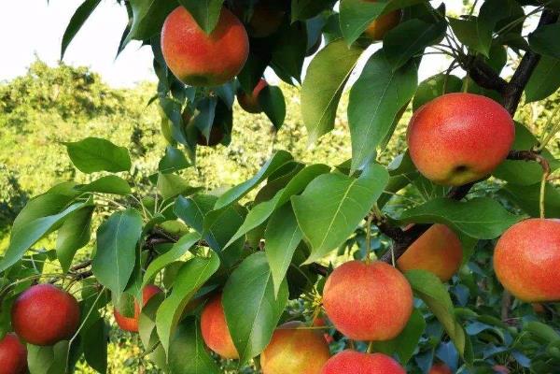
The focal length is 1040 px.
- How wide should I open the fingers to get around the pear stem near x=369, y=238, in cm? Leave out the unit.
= 0.3
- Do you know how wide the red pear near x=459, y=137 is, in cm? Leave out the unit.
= 7.5
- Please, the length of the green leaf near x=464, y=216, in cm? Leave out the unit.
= 8.6
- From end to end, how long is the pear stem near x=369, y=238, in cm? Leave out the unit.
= 3.6
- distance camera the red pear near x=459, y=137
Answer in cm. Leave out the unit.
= 72.8
